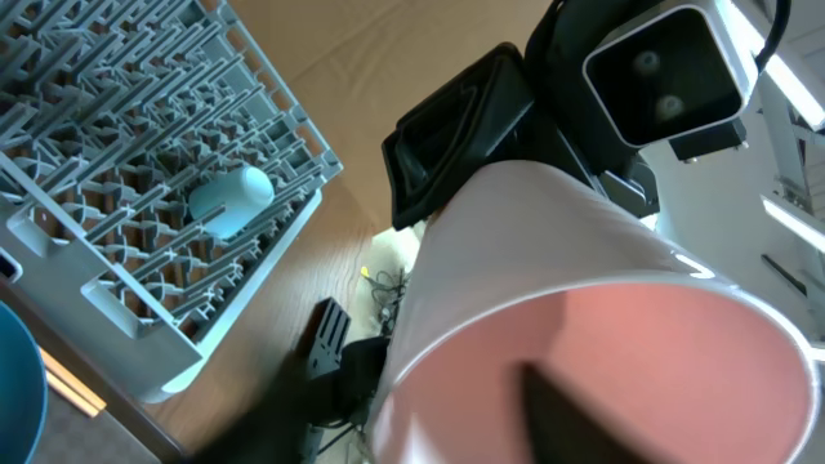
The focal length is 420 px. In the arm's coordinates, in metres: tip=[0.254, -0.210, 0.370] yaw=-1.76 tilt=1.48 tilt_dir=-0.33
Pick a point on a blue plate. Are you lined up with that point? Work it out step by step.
Blue plate: at (23, 392)
Spot straight below the gripper: below the image
Offset right in the image ≈ 0.004 m
Offset up in the image ≈ 0.118 m
Image right, in the arm's axes = (cos(yaw), sin(yaw)) = (cos(-1.76), sin(-1.76)) = (-0.188, -0.982)
Image up, in the arm's axes = (-sin(yaw), cos(yaw)) = (0.982, -0.188)
Move = offset right · image right + offset up · image up = 0.004 · (-0.188, -0.982) + 0.118 · (0.982, -0.188) = (0.115, -0.026) m
Target = tip + move = (0.254, -0.210) + (0.115, -0.026) = (0.369, -0.236) m
Distance to move = √(0.115² + (-0.026)²) = 0.118 m
Lined up (within 0.02 m)? 0.118 ≥ 0.02, so no
